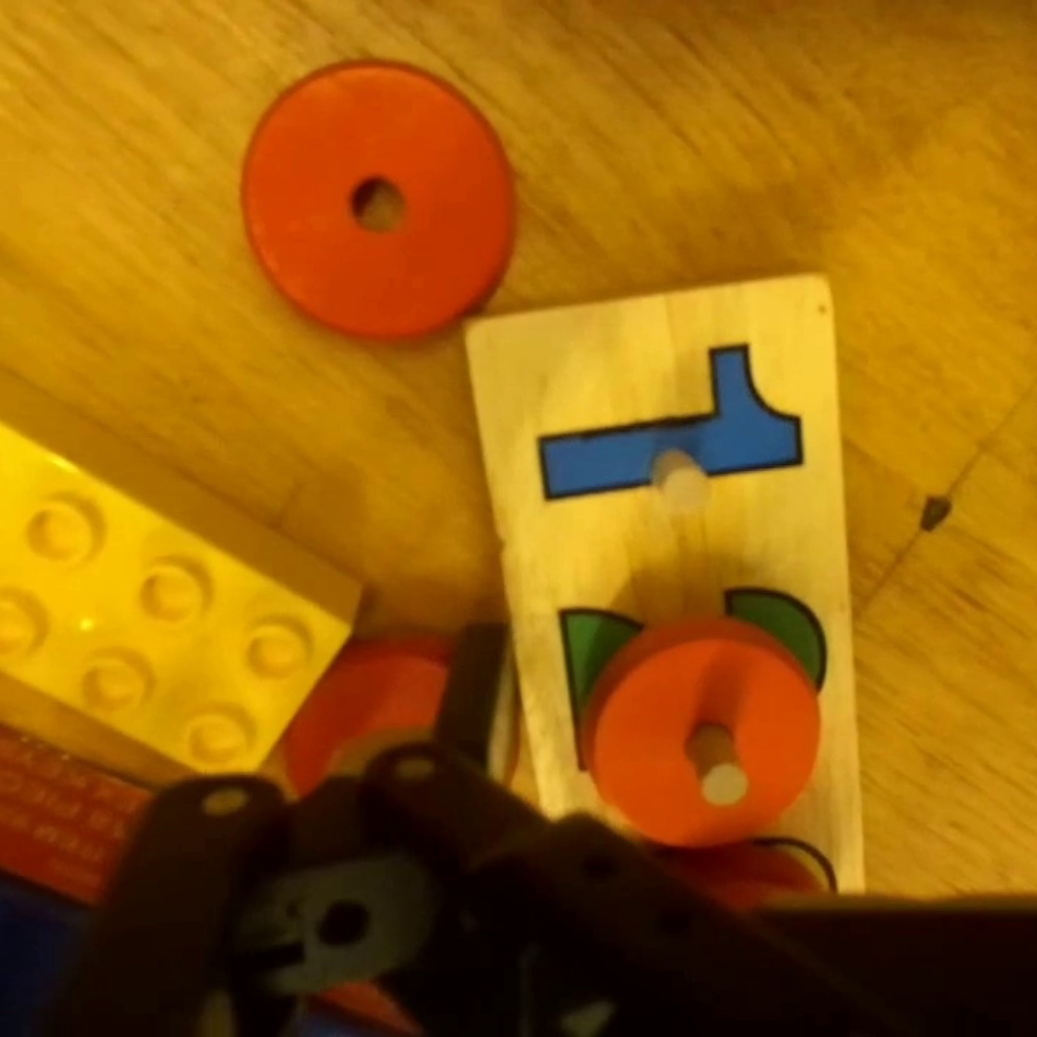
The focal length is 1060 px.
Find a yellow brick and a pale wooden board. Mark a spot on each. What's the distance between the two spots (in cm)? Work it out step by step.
Yellow brick: pixel (29, 542), depth ≈ 13.6 cm
Pale wooden board: pixel (599, 365), depth ≈ 14.6 cm
Difference in the image plane ≈ 7.7 cm
Depth difference = 14.6 - 13.6 = 1.0 cm
Straight-line distance = √(difference in the image plane² + depth difference²) = √(7.7² + 1.0²) = 7.8 cm
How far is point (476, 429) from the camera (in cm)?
15.9
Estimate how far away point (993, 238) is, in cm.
16.1
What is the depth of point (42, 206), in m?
0.144
